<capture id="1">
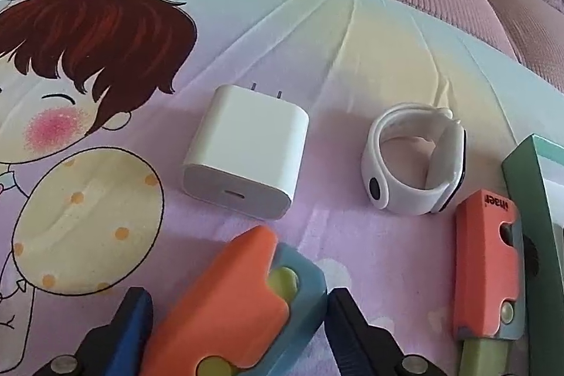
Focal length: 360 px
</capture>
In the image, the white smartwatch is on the right.
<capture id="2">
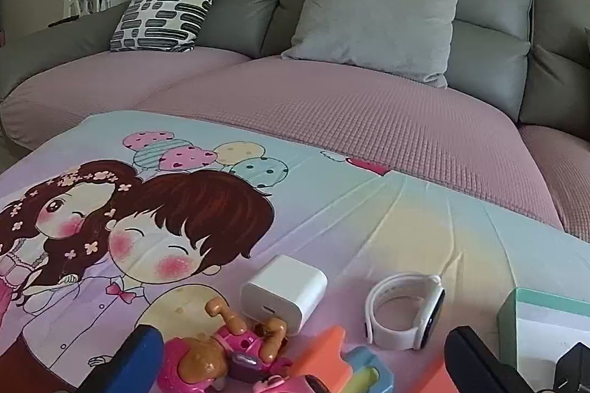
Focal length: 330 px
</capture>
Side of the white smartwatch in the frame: right.
